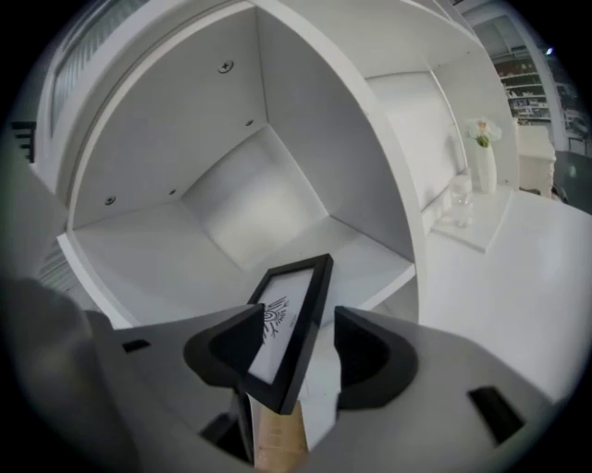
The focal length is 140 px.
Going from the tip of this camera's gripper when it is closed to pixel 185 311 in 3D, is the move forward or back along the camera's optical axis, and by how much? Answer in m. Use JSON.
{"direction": "forward", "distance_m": 0.038}

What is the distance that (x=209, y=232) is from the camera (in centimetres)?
28.7

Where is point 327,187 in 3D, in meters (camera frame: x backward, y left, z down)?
(-0.195, -0.045, -0.072)

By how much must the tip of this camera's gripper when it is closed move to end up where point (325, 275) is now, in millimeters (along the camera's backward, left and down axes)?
(-31, -35, -13)

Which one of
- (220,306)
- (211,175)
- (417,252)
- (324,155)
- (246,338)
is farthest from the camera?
(211,175)

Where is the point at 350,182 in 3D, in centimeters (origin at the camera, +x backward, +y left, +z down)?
(-12.7, -5.2, -5.3)

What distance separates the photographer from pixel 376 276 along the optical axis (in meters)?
0.114

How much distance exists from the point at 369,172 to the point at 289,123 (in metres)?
0.133

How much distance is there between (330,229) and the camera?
0.241 m

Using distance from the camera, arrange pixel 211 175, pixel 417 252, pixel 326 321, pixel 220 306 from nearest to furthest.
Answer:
1. pixel 417 252
2. pixel 326 321
3. pixel 220 306
4. pixel 211 175

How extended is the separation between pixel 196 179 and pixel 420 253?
35.6cm

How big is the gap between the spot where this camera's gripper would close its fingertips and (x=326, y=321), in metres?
0.041

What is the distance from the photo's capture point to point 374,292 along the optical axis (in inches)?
4.13

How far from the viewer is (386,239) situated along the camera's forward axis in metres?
0.124

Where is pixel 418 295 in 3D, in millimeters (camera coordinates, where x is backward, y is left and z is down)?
(-112, -127, 62)

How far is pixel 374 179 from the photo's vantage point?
89 mm

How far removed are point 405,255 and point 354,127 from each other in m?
0.108

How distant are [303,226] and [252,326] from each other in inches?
9.80

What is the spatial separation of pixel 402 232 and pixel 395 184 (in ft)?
0.135

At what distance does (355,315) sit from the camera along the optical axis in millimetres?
71

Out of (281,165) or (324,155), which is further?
(281,165)

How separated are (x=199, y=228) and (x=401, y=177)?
1.140 ft

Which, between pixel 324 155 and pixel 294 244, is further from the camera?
pixel 294 244

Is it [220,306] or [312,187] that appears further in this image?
[312,187]

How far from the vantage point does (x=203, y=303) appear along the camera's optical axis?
0.587 feet

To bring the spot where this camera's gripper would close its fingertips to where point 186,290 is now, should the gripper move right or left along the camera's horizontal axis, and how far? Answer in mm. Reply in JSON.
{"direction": "left", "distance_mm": 155}

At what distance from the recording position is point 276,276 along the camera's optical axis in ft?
0.660
